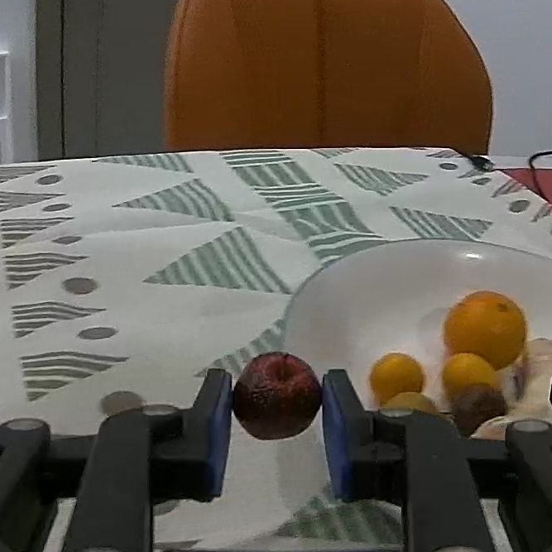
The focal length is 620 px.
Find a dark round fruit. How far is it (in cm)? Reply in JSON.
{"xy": [477, 404], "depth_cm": 23.8}
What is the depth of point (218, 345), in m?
0.285
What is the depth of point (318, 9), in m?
0.762
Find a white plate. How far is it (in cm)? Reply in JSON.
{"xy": [352, 290], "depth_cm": 29.3}
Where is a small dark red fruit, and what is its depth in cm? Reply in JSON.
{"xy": [276, 404], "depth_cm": 13.5}
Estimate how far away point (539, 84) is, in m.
1.107
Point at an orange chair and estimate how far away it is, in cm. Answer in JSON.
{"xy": [328, 59], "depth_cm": 78.2}
